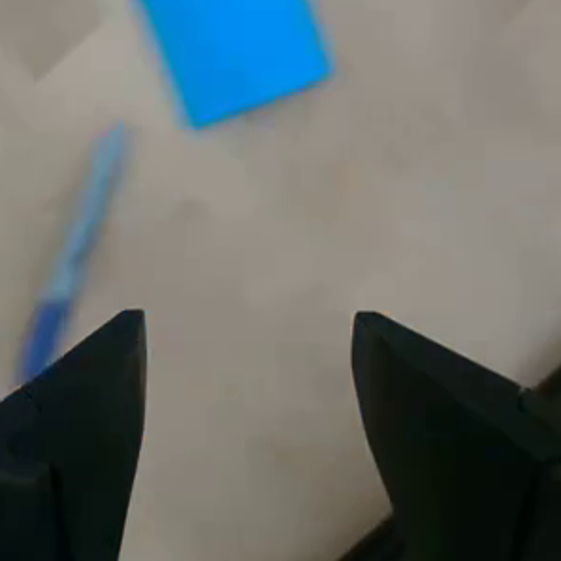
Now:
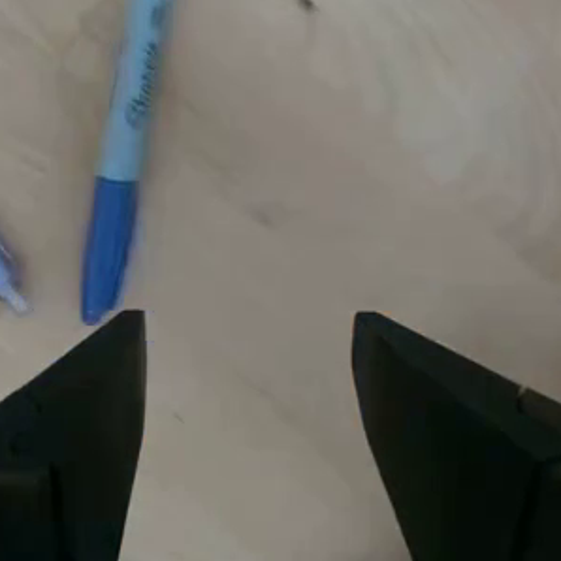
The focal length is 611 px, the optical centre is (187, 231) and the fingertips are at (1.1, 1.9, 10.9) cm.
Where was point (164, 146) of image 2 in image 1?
[95, 279]
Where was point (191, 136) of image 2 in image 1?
[114, 275]
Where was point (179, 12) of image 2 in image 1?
[114, 206]
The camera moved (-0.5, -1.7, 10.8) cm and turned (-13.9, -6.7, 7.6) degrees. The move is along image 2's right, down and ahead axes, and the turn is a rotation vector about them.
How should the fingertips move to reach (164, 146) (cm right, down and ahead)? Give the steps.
Same point in image 1: (95, 279)
Lens distortion: small
With the camera's turn undone = (95, 279) rotated by (13.9, 6.7, -7.6) degrees = (164, 137)
Disparity in y = 137 - 146 = -9 px, too small to triangulate
Depth ≈ 19.1 cm
Right of the camera = (x - centre x) × depth / focal length = (164 - 187) × 19.1 / 611 = -0.7 cm
Down from the camera = (y - centre y) × depth / focal length = (146 - 231) × 19.1 / 611 = -2.7 cm
Offset = (right, down, depth) - fingertips = (-0.7, -2.7, 19.1) - (1.1, 1.9, 10.9) = (-1.8, -4.6, 8.2) cm
Between the fingers? no
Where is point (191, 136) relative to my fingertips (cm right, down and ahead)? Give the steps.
Same point in image 1: (114, 275)
Lens distortion: small, but the parallax is too slight for a reliable depth
Depth ≈ 19.0 cm
Right of the camera = (x - centre x) × depth / focal length = (191 - 187) × 19.0 / 611 = 0.1 cm
Down from the camera = (y - centre y) × depth / focal length = (136 - 231) × 19.0 / 611 = -3.0 cm
Offset = (right, down, depth) - fingertips = (0.1, -3.0, 19.0) - (1.1, 1.9, 10.9) = (-1.0, -4.9, 8.1) cm
Between the fingers? no
